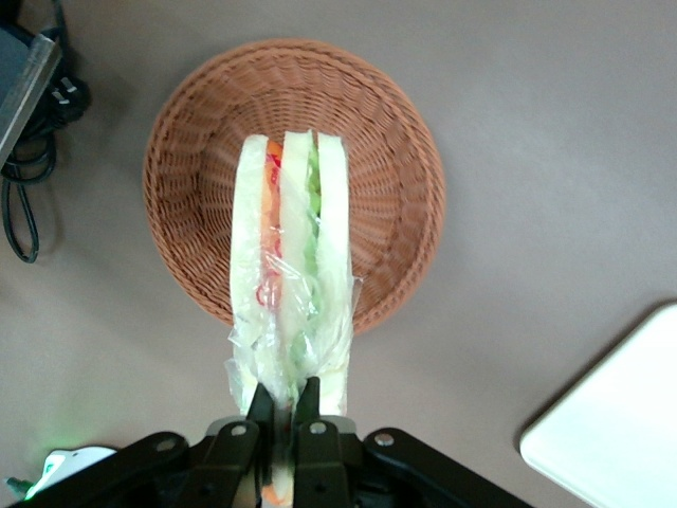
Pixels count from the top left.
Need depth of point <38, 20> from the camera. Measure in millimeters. approximately 419 millimeters
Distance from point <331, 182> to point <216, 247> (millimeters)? approximately 318 millimeters
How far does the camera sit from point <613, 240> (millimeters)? approximately 426 millimeters
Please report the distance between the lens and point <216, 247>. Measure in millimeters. approximately 463 millimeters
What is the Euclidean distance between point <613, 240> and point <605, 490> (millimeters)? approximately 332 millimeters
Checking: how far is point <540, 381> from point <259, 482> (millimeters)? approximately 459 millimeters
